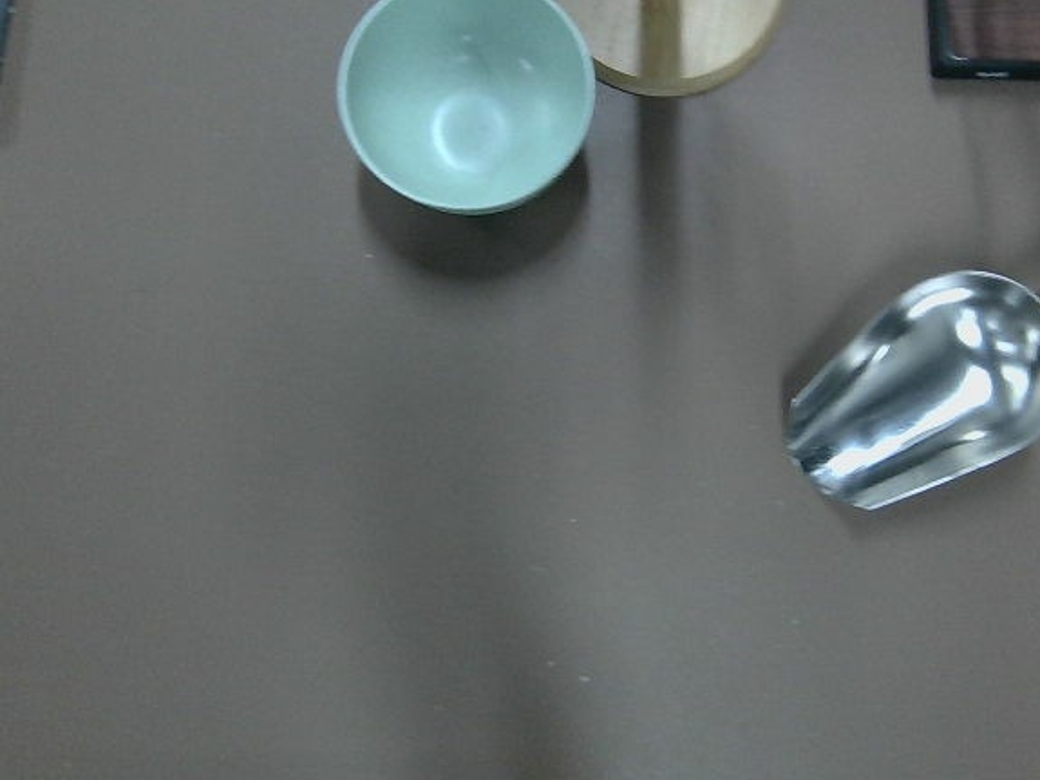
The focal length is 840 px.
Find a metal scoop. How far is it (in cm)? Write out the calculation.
Pixel: (959, 377)
Edge pixels: (947, 274), (1019, 447)
Size in pixels = √((1019 - 947)² + (447 - 274)²) = 187 px
Actual size ≈ 9.6 cm
Distance from the camera = focal length × actual size / size in pixels = 840 × 9.6 / 187 = 43.1 cm
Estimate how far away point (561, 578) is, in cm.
45.4
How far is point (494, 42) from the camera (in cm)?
47.9
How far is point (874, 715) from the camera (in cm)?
44.2
